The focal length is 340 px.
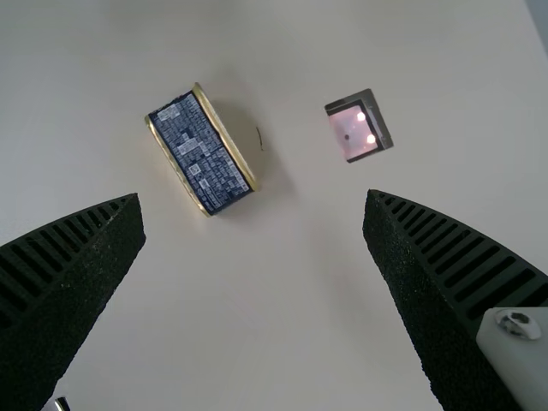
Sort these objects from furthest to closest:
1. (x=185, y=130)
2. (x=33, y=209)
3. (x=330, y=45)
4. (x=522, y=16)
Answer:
(x=522, y=16)
(x=330, y=45)
(x=33, y=209)
(x=185, y=130)

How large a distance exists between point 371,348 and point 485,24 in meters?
0.353

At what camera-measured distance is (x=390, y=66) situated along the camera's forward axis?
0.336 meters

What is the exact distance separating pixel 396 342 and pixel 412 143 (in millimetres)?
195

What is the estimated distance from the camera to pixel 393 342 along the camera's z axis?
1.059ft

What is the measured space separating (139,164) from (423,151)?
0.898 feet

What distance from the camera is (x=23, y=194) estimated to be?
293 mm

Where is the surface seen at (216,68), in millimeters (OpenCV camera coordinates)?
(-55, -129, 317)

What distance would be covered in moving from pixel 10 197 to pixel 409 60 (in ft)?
1.304

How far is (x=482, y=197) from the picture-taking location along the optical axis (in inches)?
13.38

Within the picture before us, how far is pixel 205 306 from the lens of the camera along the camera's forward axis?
1.004 feet

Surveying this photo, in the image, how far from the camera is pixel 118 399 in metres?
0.295

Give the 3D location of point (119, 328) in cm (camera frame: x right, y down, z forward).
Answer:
(-13.8, 11.0, 29.7)

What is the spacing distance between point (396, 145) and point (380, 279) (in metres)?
0.132

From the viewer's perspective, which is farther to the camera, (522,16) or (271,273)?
(522,16)

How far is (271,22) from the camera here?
325mm

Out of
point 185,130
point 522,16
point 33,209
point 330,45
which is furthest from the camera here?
point 522,16

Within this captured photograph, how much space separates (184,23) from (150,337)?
293mm

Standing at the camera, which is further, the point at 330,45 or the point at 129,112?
the point at 330,45

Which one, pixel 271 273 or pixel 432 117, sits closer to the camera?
pixel 271 273

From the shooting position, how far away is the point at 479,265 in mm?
76

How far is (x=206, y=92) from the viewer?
1.033 ft

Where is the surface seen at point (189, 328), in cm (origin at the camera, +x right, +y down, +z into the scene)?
(-7.7, 11.2, 30.4)
